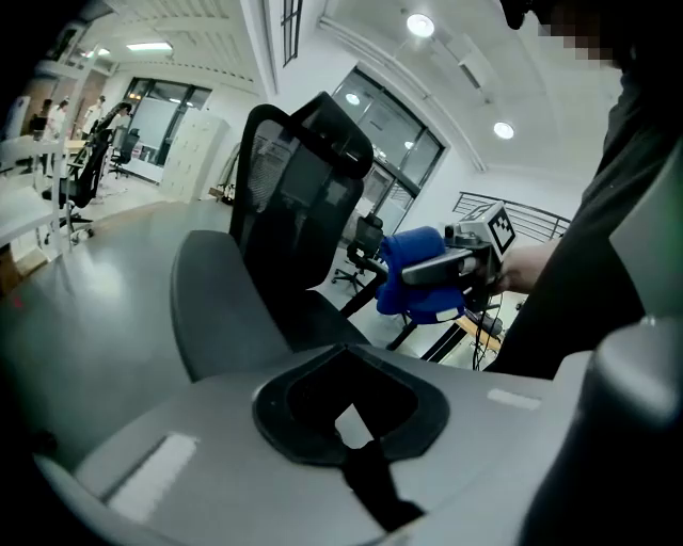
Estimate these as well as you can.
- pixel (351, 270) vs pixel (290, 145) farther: Pixel (351, 270).
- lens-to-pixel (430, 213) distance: 4.4 m.
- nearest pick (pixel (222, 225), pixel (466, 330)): Pixel (466, 330).
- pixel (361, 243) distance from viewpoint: 2.3 m.
